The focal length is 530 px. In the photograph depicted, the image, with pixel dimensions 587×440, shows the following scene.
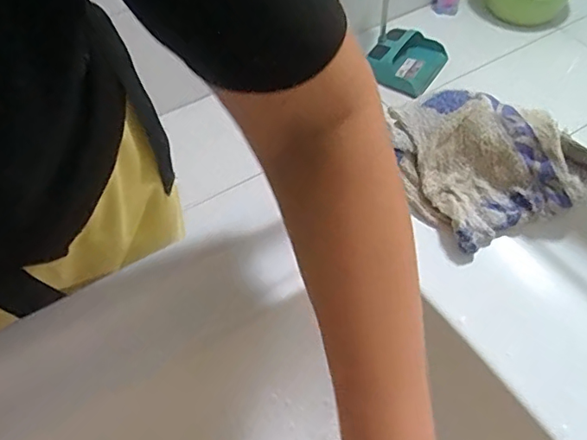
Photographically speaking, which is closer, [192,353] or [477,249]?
[477,249]

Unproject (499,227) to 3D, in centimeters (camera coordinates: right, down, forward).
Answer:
(16.4, 0.6, 40.9)

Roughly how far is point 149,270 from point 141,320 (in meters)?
0.042

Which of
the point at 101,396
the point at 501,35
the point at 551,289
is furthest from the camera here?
the point at 501,35

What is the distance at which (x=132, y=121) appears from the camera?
50.3 cm

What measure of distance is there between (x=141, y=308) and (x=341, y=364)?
0.673 feet

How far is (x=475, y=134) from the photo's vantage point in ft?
1.412

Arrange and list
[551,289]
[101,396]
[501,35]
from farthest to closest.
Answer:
[501,35] > [101,396] > [551,289]

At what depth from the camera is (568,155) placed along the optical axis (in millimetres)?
399

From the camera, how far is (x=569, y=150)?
399mm

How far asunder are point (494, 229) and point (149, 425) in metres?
0.316

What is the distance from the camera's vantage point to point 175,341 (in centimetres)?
43.7

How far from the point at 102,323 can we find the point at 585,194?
1.286 feet

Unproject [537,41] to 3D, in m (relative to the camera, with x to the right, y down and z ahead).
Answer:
(0.907, -0.666, 1.889)

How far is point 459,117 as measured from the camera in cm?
43.4

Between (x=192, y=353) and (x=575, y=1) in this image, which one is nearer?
(x=192, y=353)

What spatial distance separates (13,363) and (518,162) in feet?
1.397

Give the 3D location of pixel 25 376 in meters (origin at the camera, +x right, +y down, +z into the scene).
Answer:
(-0.205, 0.120, 0.420)

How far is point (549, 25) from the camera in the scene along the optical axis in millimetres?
1835

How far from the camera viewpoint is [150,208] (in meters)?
0.571

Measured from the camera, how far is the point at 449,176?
43.0cm

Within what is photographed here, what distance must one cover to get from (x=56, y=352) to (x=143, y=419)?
8.6cm
